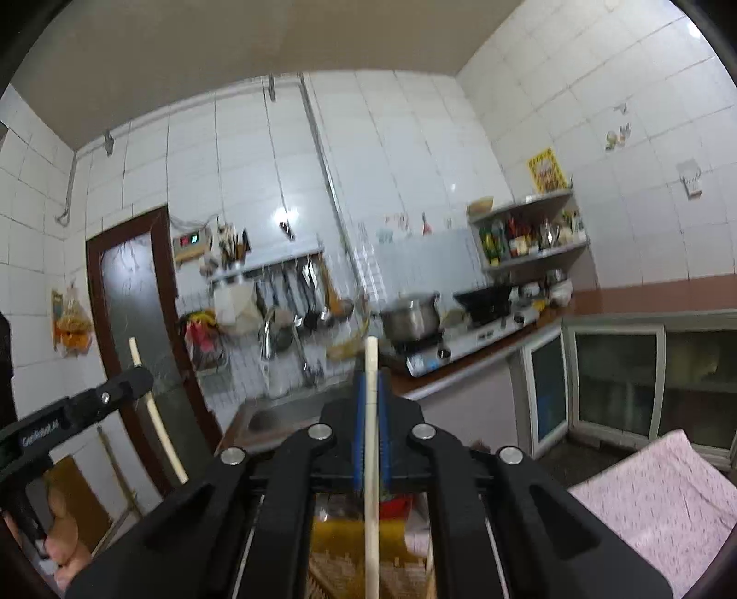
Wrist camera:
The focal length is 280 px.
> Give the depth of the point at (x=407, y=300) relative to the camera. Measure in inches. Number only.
45.7
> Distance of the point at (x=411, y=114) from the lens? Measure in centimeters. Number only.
167.7
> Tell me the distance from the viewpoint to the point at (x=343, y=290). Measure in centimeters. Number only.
146.8
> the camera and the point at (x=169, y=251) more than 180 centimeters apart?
No.
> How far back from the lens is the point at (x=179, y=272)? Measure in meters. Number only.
1.239
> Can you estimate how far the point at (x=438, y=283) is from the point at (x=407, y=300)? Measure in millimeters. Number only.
542
